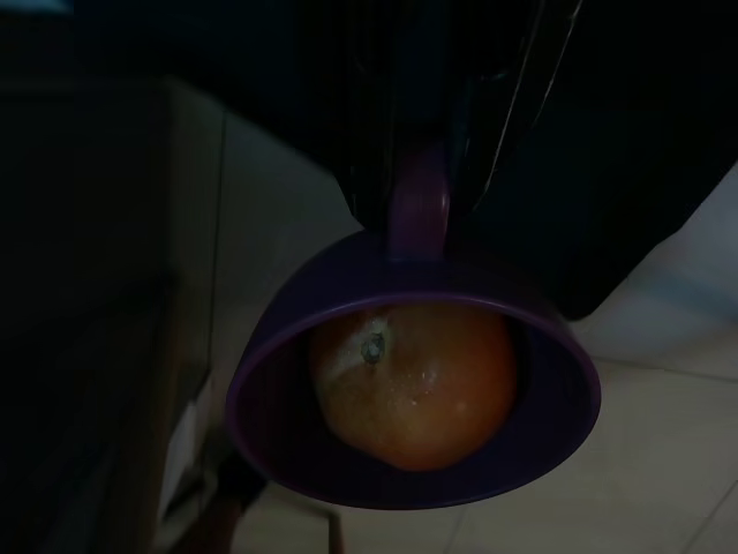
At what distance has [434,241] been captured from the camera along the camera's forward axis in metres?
0.080

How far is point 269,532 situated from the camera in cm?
85.7

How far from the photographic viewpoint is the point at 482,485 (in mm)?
128

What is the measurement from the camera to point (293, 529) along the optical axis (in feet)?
2.786

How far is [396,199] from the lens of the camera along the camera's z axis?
7.7cm

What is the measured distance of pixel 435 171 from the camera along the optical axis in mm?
76

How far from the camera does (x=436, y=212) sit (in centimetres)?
7.7

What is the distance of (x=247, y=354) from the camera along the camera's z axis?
9.4 centimetres

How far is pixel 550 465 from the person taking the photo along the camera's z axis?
0.388ft
